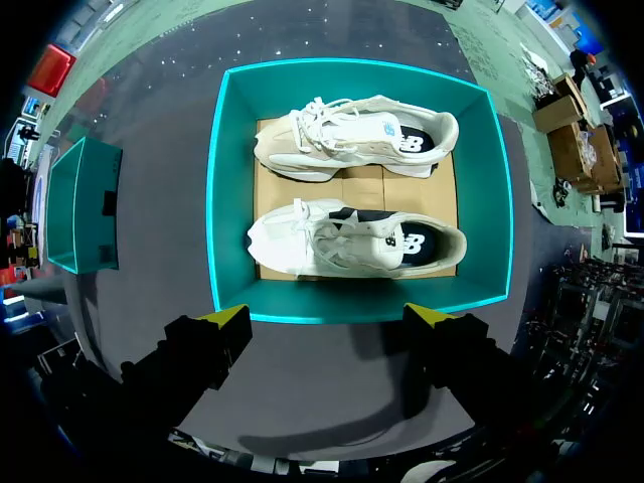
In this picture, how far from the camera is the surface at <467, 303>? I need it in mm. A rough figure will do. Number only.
202
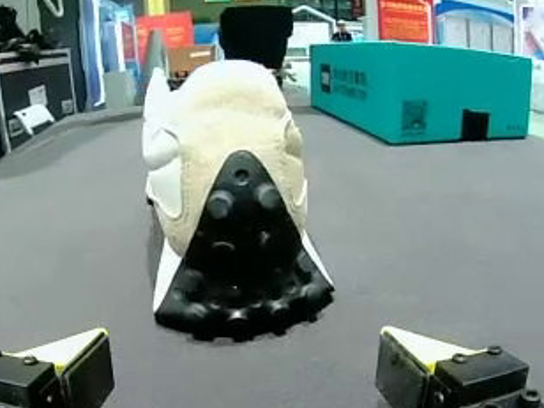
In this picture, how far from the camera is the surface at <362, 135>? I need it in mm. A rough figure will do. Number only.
545
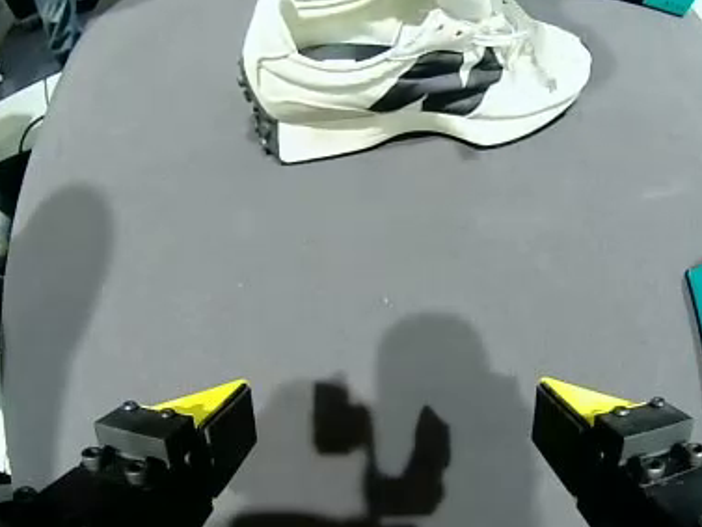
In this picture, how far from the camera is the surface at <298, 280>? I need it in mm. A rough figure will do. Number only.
263
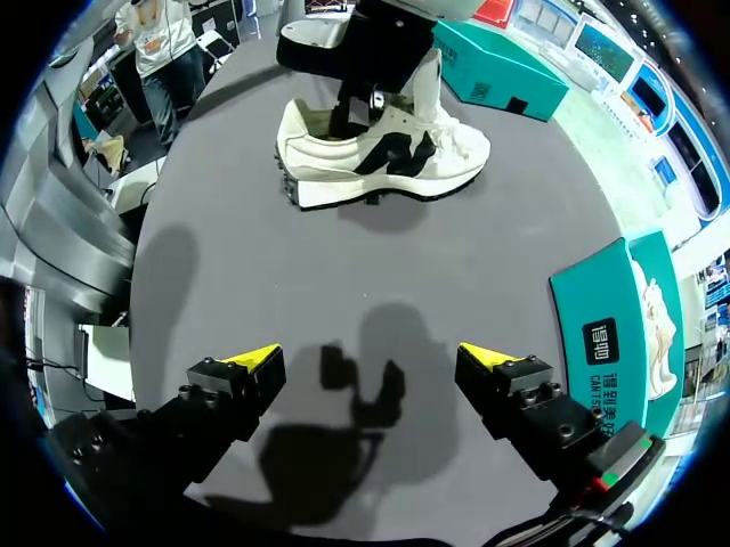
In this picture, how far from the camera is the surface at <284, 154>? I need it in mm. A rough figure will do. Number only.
223
